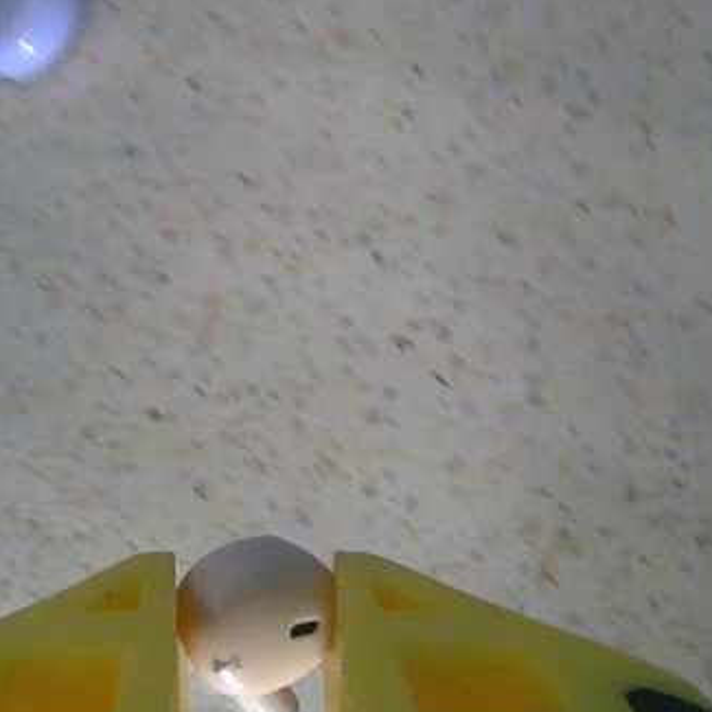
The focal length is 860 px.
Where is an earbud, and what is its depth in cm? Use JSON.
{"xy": [253, 616], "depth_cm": 8.0}
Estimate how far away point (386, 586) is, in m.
0.082
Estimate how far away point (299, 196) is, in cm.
21.7
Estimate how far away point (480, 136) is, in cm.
19.6
